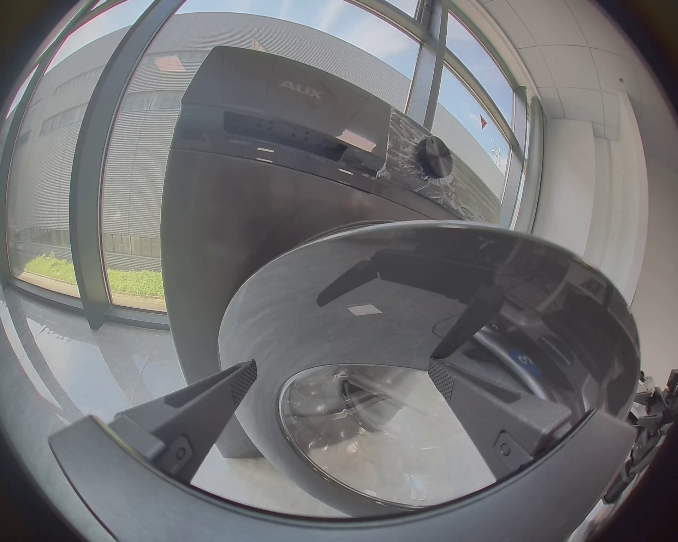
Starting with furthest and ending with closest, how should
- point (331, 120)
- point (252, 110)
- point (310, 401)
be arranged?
point (310, 401) → point (331, 120) → point (252, 110)

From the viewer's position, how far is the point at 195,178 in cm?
13.0

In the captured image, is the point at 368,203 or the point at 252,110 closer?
the point at 252,110

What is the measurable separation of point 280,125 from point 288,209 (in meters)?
0.08

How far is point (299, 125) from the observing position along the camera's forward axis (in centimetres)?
13.9

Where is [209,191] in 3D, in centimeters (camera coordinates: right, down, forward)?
(-11.9, -7.2, 14.0)

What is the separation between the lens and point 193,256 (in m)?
0.15

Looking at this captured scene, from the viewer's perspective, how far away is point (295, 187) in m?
0.17

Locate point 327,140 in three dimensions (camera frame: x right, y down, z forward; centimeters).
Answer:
(-1.1, -12.6, 15.5)

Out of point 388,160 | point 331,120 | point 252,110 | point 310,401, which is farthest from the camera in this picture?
point 310,401

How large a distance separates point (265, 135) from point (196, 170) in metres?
0.07

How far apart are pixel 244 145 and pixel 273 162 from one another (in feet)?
0.10

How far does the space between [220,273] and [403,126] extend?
0.27 metres

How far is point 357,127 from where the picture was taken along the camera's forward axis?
0.527ft

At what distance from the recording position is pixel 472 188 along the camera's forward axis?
265mm

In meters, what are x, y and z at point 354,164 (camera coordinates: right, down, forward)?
(0.017, -0.111, 0.178)

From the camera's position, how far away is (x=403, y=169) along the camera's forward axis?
0.19 meters

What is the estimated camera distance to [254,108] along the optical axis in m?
0.12

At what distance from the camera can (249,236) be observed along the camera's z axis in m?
0.17

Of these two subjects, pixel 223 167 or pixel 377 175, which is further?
pixel 377 175

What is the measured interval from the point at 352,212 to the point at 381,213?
4.0 centimetres

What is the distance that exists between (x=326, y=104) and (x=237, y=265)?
18.7cm
